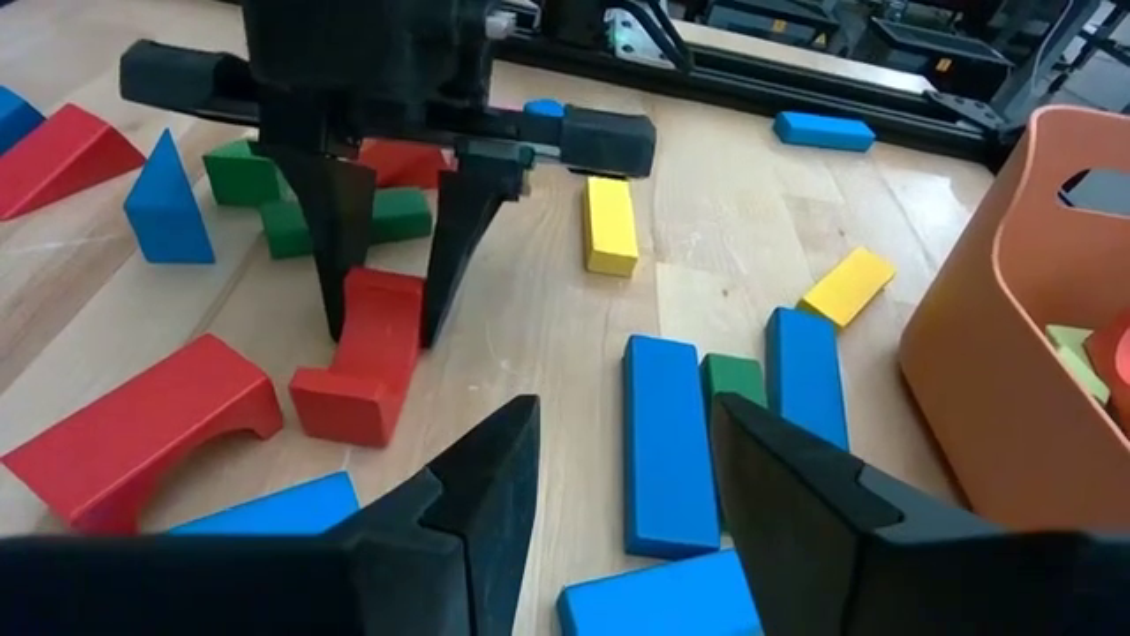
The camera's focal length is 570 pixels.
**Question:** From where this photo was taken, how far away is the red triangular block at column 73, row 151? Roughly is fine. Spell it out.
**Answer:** twenty-five centimetres

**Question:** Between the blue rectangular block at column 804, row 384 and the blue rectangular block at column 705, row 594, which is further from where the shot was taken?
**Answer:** the blue rectangular block at column 804, row 384

